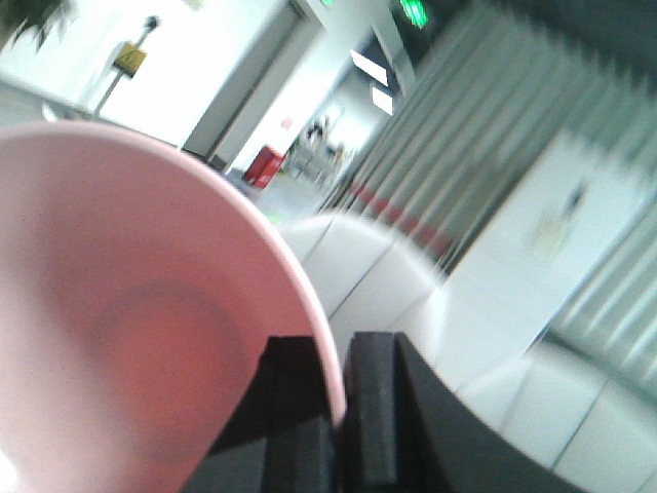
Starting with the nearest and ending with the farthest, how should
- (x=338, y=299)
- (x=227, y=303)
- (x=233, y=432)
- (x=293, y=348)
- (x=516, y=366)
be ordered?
(x=233, y=432) → (x=293, y=348) → (x=227, y=303) → (x=516, y=366) → (x=338, y=299)

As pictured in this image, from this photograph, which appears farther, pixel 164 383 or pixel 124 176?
pixel 164 383

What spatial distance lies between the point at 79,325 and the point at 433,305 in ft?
3.351

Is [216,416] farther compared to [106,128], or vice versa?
[216,416]

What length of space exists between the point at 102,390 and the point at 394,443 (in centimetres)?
10.9

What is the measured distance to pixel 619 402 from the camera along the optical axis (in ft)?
3.369

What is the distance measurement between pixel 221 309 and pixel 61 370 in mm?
53

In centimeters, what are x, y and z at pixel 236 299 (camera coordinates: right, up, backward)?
(-2.6, -1.9, -14.5)

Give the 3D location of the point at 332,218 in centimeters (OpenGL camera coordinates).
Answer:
(1.5, 3.9, -123.6)

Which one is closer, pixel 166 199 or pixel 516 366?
pixel 166 199

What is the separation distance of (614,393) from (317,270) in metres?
0.673

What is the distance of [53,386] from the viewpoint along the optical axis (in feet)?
0.504

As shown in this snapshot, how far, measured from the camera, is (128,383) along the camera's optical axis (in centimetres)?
15.7

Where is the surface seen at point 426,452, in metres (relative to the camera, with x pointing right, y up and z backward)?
(0.015, -0.033, -0.077)

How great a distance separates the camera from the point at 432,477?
0.072m

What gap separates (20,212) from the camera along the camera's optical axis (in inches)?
4.93

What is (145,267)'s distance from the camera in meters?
0.147

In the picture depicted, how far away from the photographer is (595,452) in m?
0.992

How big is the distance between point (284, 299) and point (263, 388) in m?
0.036

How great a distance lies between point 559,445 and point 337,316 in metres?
0.525

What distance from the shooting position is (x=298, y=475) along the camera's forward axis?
74mm

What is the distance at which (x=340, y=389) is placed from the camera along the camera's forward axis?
3.75 inches

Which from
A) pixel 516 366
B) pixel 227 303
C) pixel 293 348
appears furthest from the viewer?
pixel 516 366
